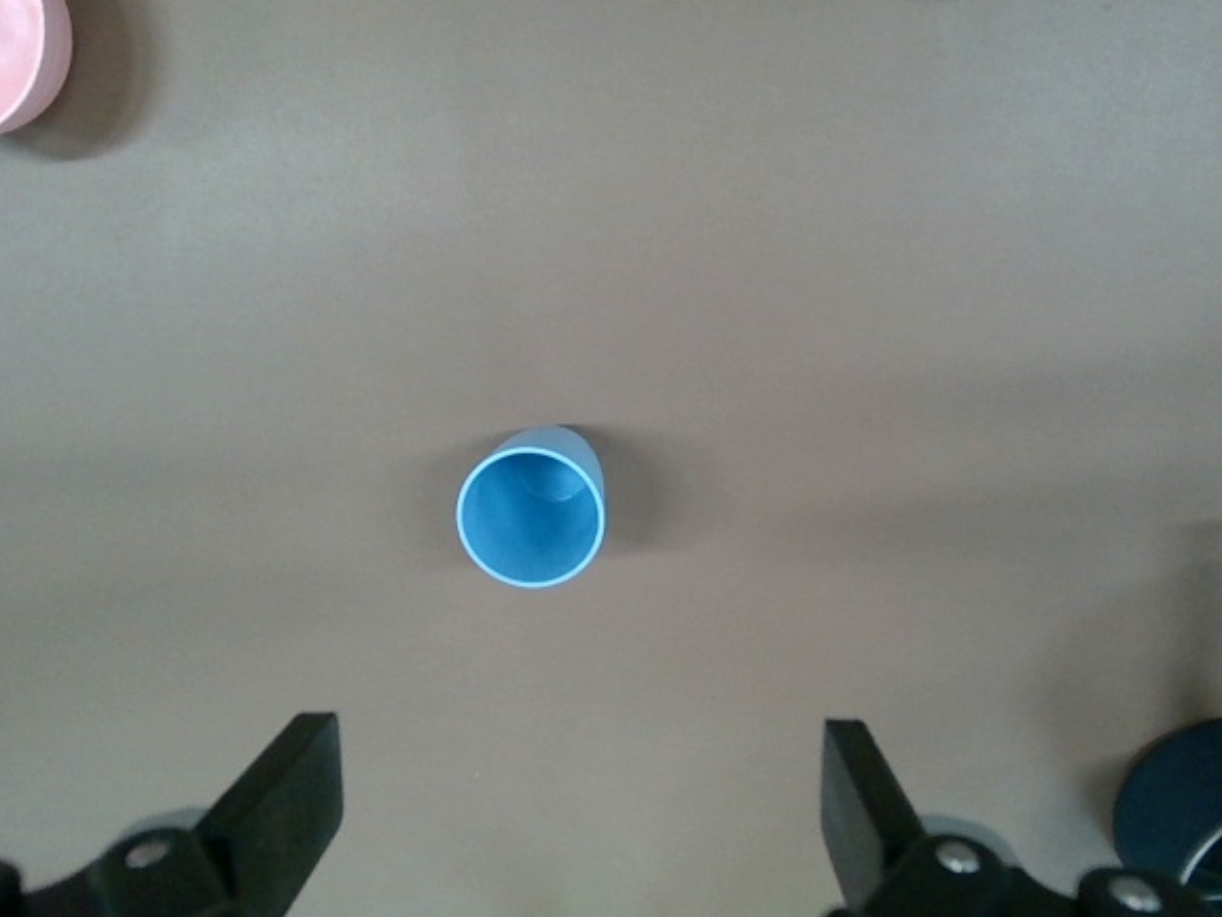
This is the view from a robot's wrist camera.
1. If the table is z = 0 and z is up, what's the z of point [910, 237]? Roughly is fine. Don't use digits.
zero millimetres
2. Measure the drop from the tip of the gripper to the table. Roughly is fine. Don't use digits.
three hundred sixty-eight millimetres
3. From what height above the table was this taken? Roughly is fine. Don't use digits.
five hundred eleven millimetres
